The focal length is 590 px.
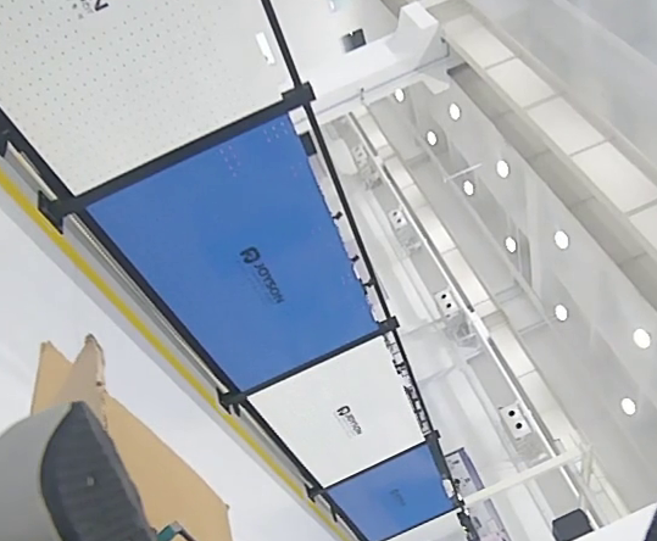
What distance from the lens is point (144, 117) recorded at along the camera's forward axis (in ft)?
8.038

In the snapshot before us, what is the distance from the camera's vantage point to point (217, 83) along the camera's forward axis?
2.440m

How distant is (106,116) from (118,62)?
20.1 centimetres

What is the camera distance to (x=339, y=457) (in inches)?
157.45

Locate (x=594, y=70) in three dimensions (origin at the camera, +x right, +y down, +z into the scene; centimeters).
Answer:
(375.9, -282.9, 871.4)

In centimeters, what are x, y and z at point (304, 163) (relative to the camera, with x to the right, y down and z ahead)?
(-9.7, -44.5, 270.5)

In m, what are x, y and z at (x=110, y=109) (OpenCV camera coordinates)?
(-0.794, -0.574, 2.402)

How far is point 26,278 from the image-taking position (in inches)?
83.65

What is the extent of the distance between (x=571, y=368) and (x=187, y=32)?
8156 mm

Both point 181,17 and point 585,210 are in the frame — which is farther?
point 585,210

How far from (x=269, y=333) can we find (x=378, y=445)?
1.386 meters

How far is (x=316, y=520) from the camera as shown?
13.427 ft

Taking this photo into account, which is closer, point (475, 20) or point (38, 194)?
point (38, 194)

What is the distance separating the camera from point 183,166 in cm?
258.8

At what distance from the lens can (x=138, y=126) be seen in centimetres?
245.7

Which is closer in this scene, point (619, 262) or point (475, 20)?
point (619, 262)

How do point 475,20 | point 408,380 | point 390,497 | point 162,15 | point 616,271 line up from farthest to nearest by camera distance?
point 475,20 → point 616,271 → point 390,497 → point 408,380 → point 162,15

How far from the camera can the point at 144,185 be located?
102.06 inches

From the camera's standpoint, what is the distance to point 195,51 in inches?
92.91

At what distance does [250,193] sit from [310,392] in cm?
134.9

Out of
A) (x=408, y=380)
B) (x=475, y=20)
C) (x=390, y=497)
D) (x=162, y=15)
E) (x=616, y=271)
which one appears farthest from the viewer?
(x=475, y=20)

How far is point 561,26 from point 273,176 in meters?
8.016

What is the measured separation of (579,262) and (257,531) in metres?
7.150
